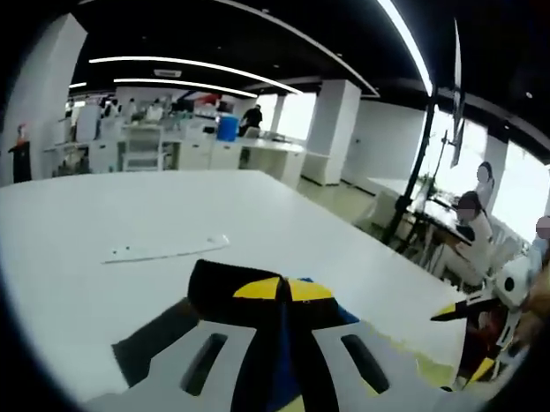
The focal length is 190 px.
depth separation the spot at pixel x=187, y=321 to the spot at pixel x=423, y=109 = 282 cm
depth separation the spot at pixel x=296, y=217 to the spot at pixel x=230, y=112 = 430 cm
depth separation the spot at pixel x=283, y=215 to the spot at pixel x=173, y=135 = 147 cm
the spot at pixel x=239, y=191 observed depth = 73 cm
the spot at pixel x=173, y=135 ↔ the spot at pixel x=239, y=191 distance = 199 cm
